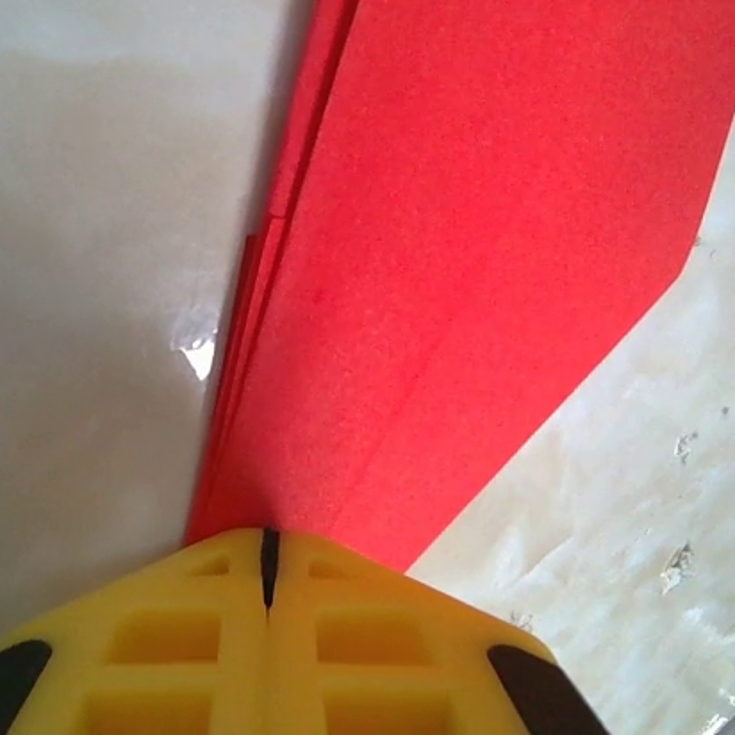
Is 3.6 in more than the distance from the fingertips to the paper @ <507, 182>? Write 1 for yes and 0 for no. 1
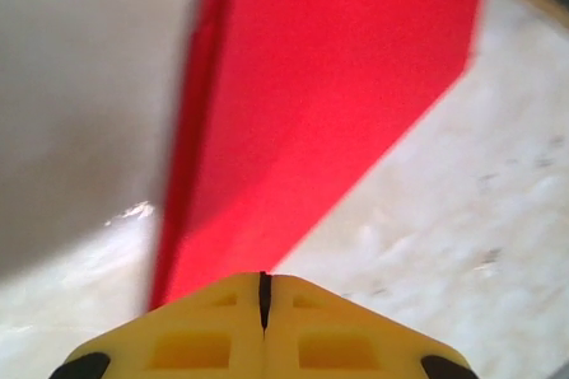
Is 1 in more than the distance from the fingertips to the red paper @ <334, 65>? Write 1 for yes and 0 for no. 0
